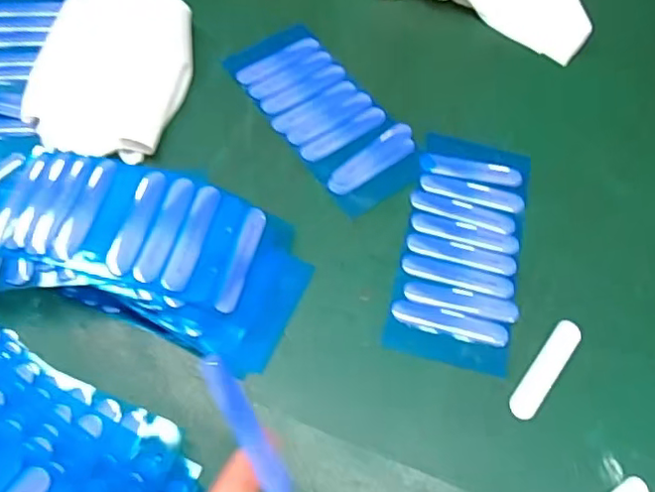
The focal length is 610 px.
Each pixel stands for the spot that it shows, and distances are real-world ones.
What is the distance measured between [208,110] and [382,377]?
0.166 meters

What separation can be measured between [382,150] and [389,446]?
14.6 centimetres

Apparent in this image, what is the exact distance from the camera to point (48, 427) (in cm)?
21.0

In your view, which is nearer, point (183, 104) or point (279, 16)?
point (183, 104)

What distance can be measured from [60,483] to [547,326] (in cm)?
20.6

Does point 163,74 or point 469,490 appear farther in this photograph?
point 163,74

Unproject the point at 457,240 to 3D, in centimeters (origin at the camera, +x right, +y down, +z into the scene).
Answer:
(6.2, -0.3, 29.2)

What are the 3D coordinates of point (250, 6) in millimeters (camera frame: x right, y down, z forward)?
(-45, -141, 357)

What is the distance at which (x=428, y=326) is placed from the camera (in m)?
0.272

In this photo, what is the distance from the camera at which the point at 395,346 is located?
0.266m

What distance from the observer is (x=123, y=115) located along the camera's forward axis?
30.1cm

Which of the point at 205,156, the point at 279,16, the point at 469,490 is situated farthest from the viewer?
the point at 279,16

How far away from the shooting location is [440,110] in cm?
32.9

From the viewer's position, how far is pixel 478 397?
259 mm

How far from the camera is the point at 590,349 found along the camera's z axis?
270mm

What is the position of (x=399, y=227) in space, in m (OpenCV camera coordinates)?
(0.035, -0.009, 0.293)

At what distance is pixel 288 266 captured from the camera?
0.907 feet

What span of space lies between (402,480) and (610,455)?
88mm

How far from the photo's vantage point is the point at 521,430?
0.829 ft

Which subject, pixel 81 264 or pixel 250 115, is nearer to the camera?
pixel 81 264

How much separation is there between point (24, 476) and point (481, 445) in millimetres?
170

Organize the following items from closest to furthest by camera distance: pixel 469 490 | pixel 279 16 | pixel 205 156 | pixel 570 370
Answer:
pixel 469 490, pixel 570 370, pixel 205 156, pixel 279 16

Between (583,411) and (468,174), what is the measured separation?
0.406 ft
